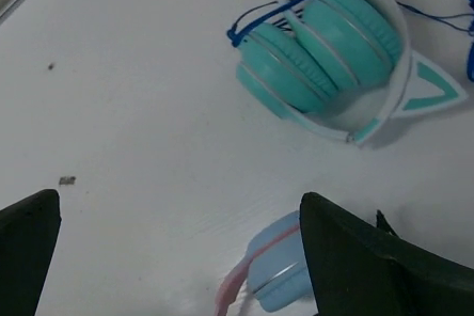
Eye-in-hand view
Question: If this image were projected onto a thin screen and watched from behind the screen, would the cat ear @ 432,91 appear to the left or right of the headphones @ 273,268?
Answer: Left

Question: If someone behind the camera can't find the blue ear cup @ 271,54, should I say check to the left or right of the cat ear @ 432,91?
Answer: Left

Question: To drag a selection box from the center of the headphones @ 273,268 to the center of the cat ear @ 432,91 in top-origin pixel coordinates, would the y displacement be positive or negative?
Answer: Negative

